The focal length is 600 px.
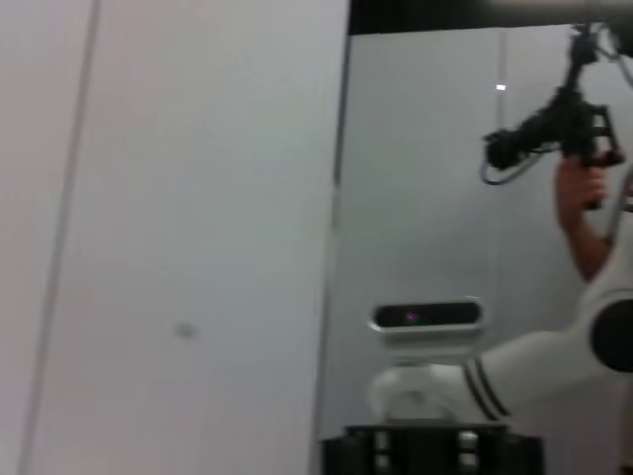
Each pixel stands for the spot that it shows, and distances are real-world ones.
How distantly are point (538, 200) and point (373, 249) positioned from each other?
348mm

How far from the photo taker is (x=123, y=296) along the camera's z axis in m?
0.893

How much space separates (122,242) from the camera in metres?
0.907

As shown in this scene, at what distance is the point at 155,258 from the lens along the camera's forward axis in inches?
35.85

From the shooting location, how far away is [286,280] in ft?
3.060

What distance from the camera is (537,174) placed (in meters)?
1.244

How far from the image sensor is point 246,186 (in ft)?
3.127

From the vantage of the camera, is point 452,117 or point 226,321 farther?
point 452,117

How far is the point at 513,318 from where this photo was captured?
1163 millimetres

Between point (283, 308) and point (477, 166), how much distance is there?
57.8cm

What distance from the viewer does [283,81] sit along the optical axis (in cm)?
99.9

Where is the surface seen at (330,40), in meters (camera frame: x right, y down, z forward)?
(0.035, -0.340, 1.027)

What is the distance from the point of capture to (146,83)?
3.157 ft

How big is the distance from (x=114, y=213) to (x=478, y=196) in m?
0.724

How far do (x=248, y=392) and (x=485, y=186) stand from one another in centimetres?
66.5

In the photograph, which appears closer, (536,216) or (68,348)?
(68,348)

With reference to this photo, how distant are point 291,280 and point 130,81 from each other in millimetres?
405

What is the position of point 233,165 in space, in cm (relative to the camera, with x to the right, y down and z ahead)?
(-12.1, -11.8, 95.7)

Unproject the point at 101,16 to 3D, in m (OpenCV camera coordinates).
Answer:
(-0.333, -0.359, 0.974)

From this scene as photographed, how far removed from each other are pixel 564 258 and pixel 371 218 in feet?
1.257
